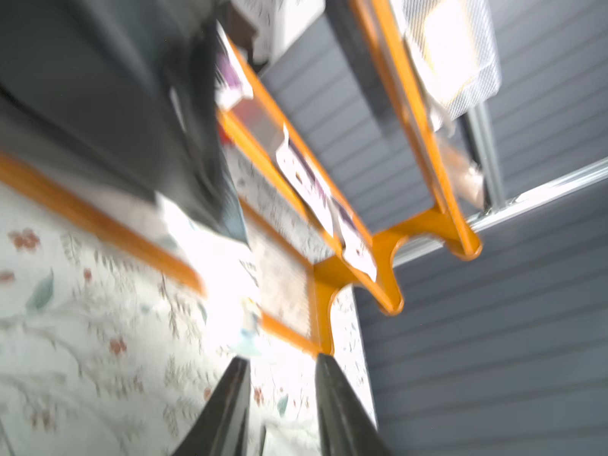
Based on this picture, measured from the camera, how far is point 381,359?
28.58 inches

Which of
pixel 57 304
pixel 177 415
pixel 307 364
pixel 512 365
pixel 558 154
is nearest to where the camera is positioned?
pixel 57 304

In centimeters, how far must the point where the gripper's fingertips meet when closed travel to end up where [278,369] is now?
30.4

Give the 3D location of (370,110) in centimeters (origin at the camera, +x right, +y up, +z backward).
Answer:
(15.2, 25.6, -60.1)

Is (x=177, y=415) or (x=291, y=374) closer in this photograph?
(x=177, y=415)

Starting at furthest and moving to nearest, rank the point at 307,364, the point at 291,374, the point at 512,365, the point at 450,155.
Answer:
the point at 512,365, the point at 307,364, the point at 291,374, the point at 450,155

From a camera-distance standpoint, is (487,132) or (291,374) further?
(487,132)

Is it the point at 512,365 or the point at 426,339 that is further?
the point at 426,339

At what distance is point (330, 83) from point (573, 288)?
673 millimetres

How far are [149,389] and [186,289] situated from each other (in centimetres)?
9.6

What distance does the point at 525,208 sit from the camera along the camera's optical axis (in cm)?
72.4

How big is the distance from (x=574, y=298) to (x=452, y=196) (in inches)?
19.63

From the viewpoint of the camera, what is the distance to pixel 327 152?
66.7 cm

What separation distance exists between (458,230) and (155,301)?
1.301 ft

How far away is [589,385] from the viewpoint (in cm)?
51.0

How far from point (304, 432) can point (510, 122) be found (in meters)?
0.716

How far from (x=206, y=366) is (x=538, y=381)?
65.1 cm

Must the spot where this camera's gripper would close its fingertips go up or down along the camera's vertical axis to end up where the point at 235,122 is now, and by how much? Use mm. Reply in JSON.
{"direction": "up", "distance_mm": 129}

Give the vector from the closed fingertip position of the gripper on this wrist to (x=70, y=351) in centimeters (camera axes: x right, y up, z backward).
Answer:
(-16.6, -3.6, -8.2)

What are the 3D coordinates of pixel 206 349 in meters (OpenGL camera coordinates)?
(-0.108, -0.125, -0.277)

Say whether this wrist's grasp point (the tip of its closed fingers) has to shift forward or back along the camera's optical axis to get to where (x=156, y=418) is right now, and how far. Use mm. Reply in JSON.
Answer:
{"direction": "forward", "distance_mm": 113}

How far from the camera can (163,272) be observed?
267 millimetres

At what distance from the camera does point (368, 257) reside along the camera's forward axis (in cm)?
36.2

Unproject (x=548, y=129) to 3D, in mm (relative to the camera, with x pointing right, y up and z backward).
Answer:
(555, 209, -620)

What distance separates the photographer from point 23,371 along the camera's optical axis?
0.154m

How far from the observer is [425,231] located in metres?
0.467

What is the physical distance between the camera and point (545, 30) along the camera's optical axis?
1.642 feet
